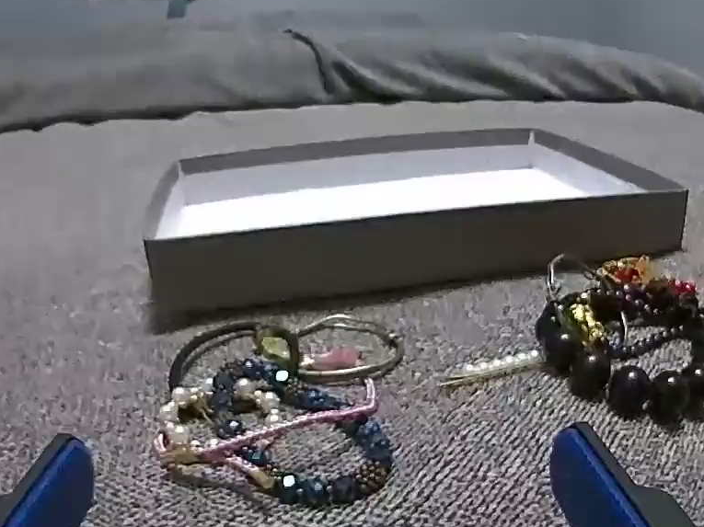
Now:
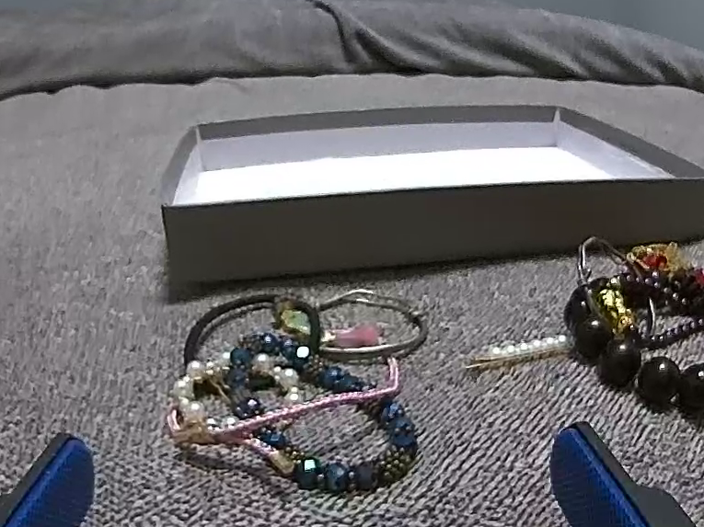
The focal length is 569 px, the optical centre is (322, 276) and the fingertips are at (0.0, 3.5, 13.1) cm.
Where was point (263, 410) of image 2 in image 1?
[245, 430]
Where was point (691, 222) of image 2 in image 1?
[664, 234]
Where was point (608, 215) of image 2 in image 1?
[582, 232]
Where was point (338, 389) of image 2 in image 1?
[316, 409]
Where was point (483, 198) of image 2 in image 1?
[459, 221]
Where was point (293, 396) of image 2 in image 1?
[273, 417]
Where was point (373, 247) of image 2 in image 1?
[351, 273]
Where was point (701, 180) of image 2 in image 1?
[673, 193]
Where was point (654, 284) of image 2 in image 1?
[626, 297]
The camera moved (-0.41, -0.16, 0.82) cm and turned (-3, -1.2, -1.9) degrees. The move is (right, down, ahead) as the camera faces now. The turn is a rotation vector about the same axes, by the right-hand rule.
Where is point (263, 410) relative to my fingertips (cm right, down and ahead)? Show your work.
Match in image 1: (245, 430)
Lens distortion: too large to triangulate
Depth ≈ 16.1 cm
Right of the camera = (x - centre x) * depth / focal length = (263 - 322) * 16.1 / 569 = -1.7 cm
Down from the camera = (y - centre y) * depth / focal length = (410 - 276) * 16.1 / 569 = 3.8 cm
Offset = (right, down, depth) - fingertips = (-1.7, 3.8, 16.1) - (0.0, 3.5, 13.1) = (-1.7, 0.3, 3.0) cm
Is that point where the fingertips would close? no
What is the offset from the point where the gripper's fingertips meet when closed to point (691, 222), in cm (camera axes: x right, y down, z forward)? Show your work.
Match in image 1: (664, 234)
Lens distortion: too large to triangulate
Depth ≈ 26.4 cm
Right of the camera ≈ 20.3 cm
Down from the camera ≈ -3.0 cm
Offset = (right, down, depth) - fingertips = (20.3, -3.0, 26.4) - (0.0, 3.5, 13.1) = (20.3, -6.5, 13.3) cm
Is that point where the fingertips would close? no
